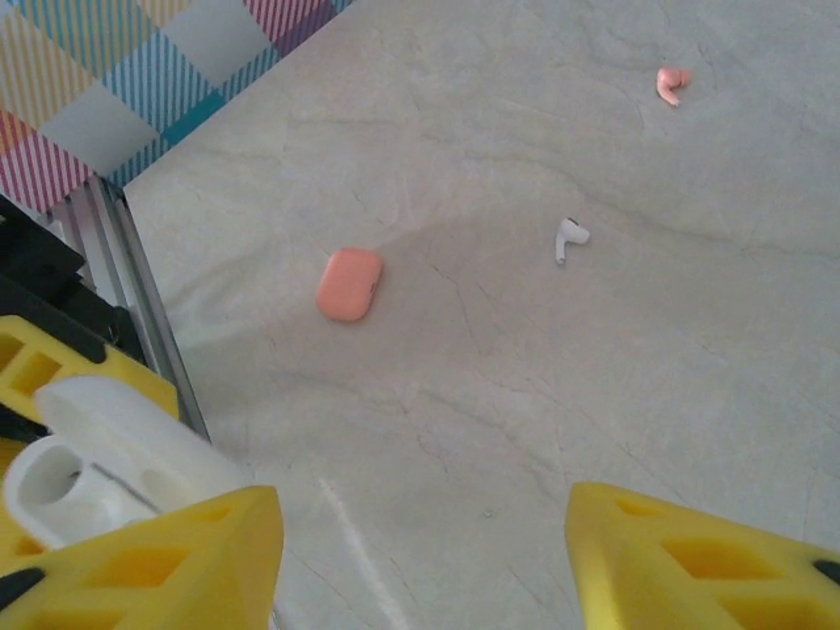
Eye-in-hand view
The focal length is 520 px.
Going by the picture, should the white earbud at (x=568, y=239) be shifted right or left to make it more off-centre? Right
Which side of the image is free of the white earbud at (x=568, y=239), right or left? Left
